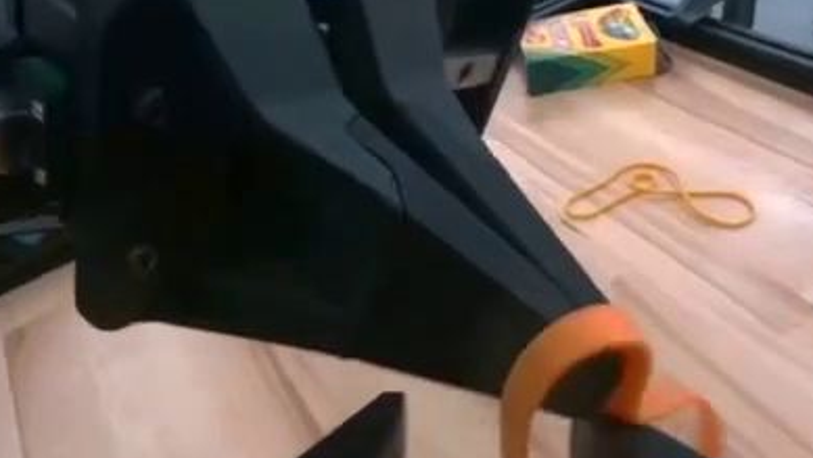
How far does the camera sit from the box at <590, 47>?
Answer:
497mm
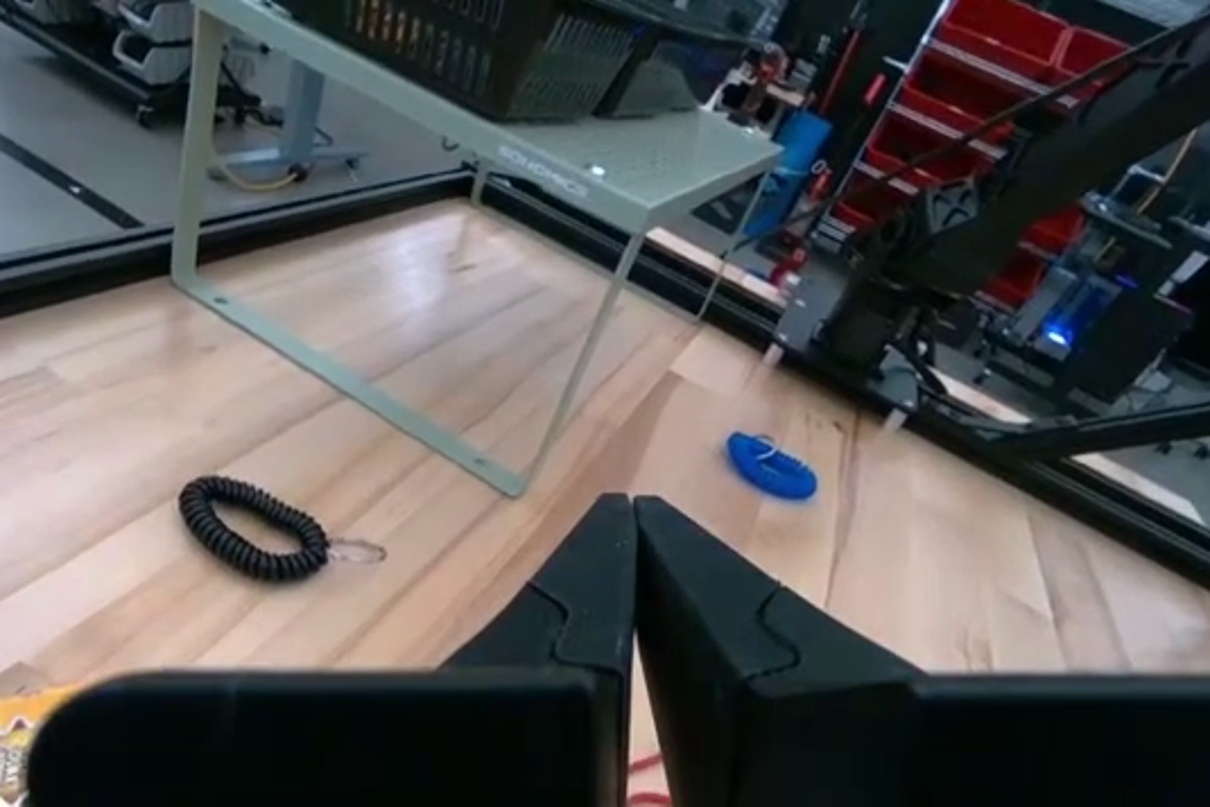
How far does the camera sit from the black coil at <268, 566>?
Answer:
261mm
